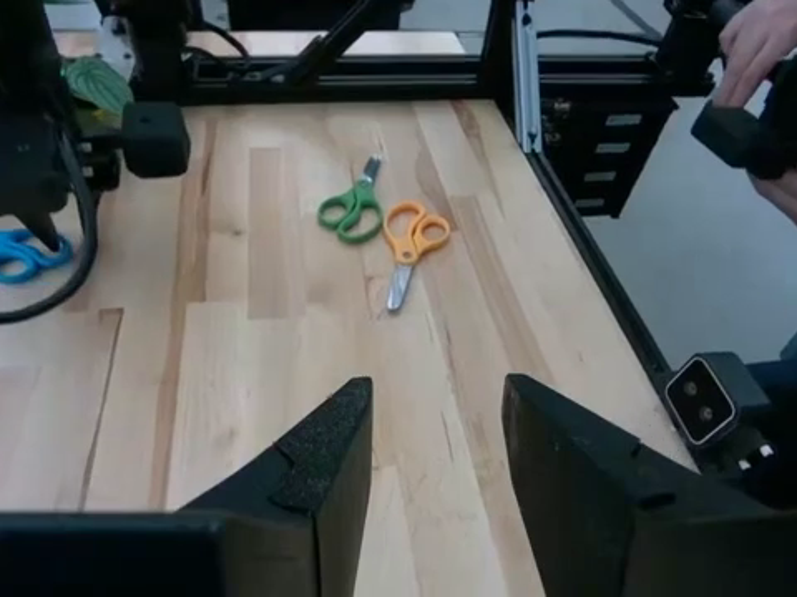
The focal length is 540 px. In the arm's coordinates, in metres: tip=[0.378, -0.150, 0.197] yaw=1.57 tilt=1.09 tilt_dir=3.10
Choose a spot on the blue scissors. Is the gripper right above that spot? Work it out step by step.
Blue scissors: pixel (4, 247)
Spot straight below the gripper: below the image
Gap right in the image: about -0.290 m
Gap up in the image: about 0.245 m
Image right, in the arm's axes = (cos(yaw), sin(yaw)) = (cos(1.57), sin(1.57)) = (0.001, 1.000)
Image up, in the arm's axes = (-sin(yaw), cos(yaw)) = (-1.000, 0.001)
Move = gap right * image right + gap up * image up = -0.290 * (0.001, 1.000) + 0.245 * (-1.000, 0.001) = (-0.245, -0.290) m
Goal = tip + move = (0.378, -0.150) + (-0.245, -0.290) = (0.133, -0.440) m
Distance to move = sqrt((-0.245)^2 + (-0.290)^2) = 0.380 m
Lined up (within 0.02 m)? 0.380 >= 0.02, so no
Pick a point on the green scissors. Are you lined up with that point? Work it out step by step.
Green scissors: pixel (357, 201)
Spot straight below the gripper: below the image
Gap right in the image: about -0.023 m
Gap up in the image: about 0.321 m
Image right, in the arm's axes = (cos(yaw), sin(yaw)) = (cos(1.57), sin(1.57)) = (0.001, 1.000)
Image up, in the arm's axes = (-sin(yaw), cos(yaw)) = (-1.000, 0.001)
Move = gap right * image right + gap up * image up = -0.023 * (0.001, 1.000) + 0.321 * (-1.000, 0.001) = (-0.321, -0.023) m
Goal = tip + move = (0.378, -0.150) + (-0.321, -0.023) = (0.057, -0.173) m
Distance to move = sqrt((-0.321)^2 + (-0.023)^2) = 0.322 m
Lined up (within 0.02 m)? 0.322 >= 0.02, so no
